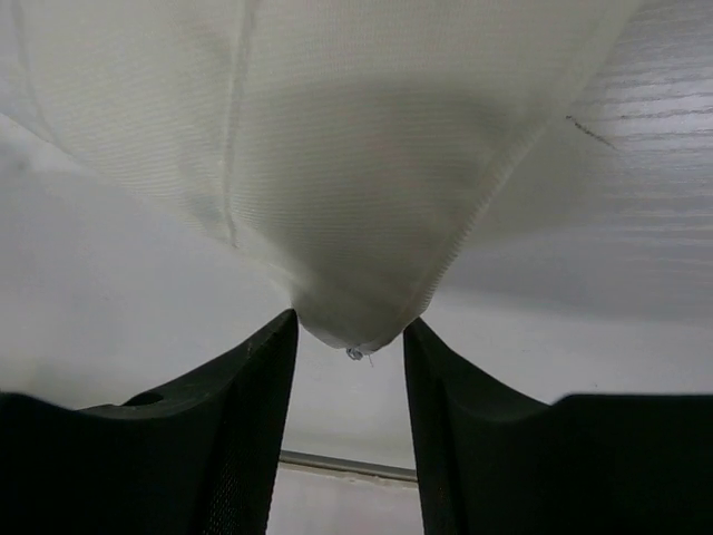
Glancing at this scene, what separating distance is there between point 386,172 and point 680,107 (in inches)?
3.10

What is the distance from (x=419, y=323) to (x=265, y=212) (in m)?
0.07

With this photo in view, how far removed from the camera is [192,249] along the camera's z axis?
0.19 metres

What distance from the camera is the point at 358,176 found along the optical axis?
0.14 meters

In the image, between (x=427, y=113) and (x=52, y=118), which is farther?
(x=52, y=118)

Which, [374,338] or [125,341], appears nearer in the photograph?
[374,338]

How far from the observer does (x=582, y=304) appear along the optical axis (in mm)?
162

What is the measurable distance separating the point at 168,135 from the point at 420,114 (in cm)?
8.4

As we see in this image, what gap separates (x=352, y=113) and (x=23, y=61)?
0.11 meters

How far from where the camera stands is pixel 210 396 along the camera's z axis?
0.254 ft

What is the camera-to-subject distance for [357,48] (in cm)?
11.4

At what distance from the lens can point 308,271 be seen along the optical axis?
16.8 centimetres

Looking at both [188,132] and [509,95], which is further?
[188,132]

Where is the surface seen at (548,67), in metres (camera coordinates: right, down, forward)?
(0.046, -0.049, 0.109)

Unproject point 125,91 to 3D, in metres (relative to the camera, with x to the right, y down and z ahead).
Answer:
(-0.077, -0.055, 0.137)

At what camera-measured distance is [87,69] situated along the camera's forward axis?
135mm

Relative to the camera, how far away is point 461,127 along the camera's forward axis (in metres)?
0.12

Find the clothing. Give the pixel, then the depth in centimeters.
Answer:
[334, 168], 13.8 centimeters
